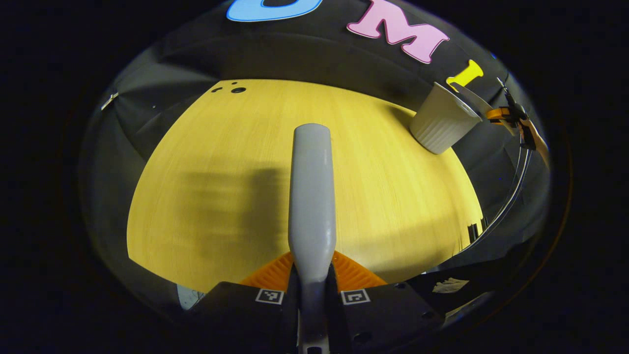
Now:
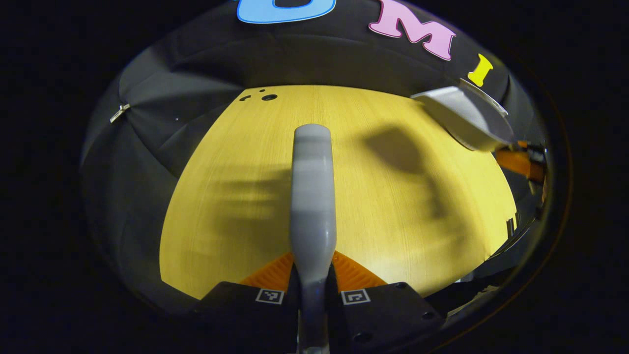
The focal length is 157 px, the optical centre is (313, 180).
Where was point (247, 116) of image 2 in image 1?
[217, 107]
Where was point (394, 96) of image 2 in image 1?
[361, 95]
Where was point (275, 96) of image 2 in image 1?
[244, 89]
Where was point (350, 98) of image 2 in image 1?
[314, 94]
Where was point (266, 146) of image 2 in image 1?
[223, 136]
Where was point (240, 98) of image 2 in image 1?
[212, 89]
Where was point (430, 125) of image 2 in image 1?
[391, 125]
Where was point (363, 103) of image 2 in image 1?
[325, 99]
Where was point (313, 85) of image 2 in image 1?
[283, 80]
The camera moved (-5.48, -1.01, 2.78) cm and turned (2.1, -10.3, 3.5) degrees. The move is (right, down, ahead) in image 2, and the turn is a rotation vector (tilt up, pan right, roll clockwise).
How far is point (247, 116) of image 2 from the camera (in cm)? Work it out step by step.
Same point in image 1: (217, 107)
Lens distortion: too large to triangulate
Depth by eye ~ 38.3 cm
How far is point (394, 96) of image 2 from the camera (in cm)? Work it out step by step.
Same point in image 1: (361, 95)
Lens distortion: too large to triangulate
Depth by eye ~ 50.8 cm
